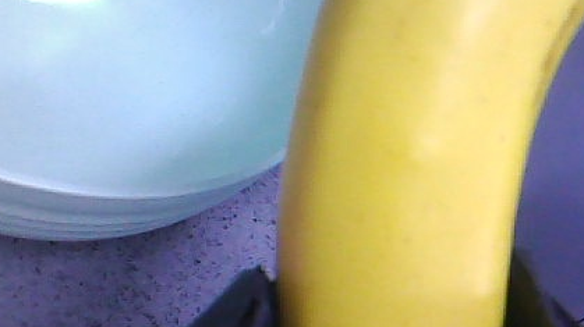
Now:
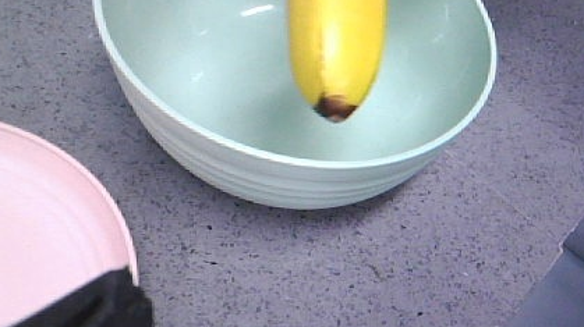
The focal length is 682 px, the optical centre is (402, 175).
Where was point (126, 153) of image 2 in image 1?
out of view
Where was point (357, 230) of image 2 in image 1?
[133, 263]
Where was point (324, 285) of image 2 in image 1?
out of view
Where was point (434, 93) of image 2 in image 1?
[253, 96]
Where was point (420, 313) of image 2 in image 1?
out of view
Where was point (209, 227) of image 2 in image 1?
out of view
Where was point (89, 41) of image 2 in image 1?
out of view
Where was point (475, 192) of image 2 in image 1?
hidden
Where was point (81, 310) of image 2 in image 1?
on the gripper
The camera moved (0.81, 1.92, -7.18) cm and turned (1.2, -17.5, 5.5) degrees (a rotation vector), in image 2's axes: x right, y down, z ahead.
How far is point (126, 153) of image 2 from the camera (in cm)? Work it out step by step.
Match in image 1: out of view, so can't triangulate
Depth by eye ~ 36.9 cm
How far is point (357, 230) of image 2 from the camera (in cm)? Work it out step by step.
Match in image 1: (133, 263)
Lens distortion: small
Corrected for the turn = (133, 263) rotated by (-1.2, 17.5, -5.5) degrees = (363, 286)
Parallax in y = 286 - 230 = 56 px
Pixels from centre = 286 - 175 = 111 px
Depth = (focal length * move down - pixels from centre * move ahead) / parallax = (682 * 1.92 - 111 * (-7.18)) / 56 = (1309.44 - (-796.98)) / 56 = 2106.42 / 56 = 37.6 cm
